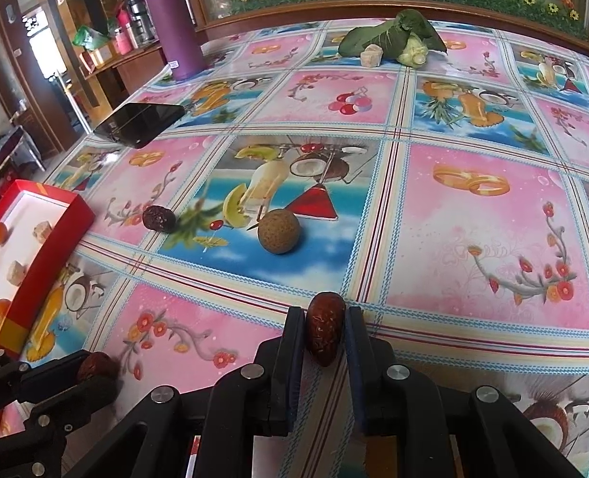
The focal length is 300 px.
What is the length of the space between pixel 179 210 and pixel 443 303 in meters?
0.179

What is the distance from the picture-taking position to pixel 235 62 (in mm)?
410

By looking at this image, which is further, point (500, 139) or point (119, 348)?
point (500, 139)

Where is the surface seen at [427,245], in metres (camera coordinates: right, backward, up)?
(0.069, -0.141, -0.004)

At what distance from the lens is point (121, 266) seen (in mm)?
179

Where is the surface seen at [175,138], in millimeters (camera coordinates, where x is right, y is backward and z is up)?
(-123, -272, 101)

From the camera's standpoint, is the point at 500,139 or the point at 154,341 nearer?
the point at 154,341

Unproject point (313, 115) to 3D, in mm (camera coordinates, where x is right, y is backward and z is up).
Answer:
(15, -241, 108)

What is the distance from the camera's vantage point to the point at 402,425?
0.060m

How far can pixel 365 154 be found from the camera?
195 mm

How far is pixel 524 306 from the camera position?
10.8 cm

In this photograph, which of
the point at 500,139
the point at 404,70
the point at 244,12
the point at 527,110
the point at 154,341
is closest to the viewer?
the point at 154,341

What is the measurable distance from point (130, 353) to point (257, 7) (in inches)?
55.24

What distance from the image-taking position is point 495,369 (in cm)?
9.6

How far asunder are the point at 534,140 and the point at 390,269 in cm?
18.6

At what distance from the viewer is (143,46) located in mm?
1192

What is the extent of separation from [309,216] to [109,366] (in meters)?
0.145

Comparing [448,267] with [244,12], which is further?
[244,12]

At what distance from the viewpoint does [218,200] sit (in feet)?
0.647

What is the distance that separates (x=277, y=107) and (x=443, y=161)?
16.6 cm

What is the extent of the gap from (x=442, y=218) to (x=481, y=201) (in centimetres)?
3.2

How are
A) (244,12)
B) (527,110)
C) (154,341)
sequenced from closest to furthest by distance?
(154,341)
(527,110)
(244,12)

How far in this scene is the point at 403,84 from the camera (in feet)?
0.851
